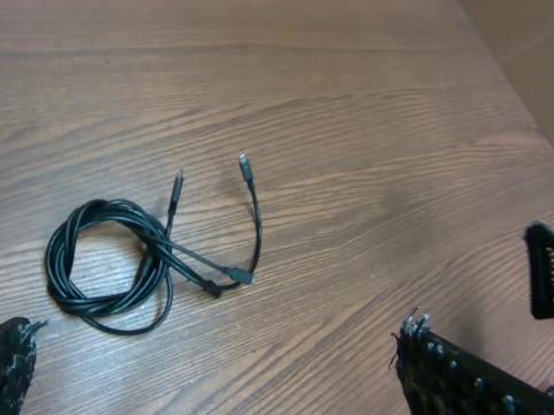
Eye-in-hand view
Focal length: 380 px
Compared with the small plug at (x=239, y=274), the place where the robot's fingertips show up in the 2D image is lower.
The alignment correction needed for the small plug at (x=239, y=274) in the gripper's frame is 1.7 centimetres to the right and 14.2 centimetres down.
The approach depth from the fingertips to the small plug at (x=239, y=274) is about 22.2 centimetres.
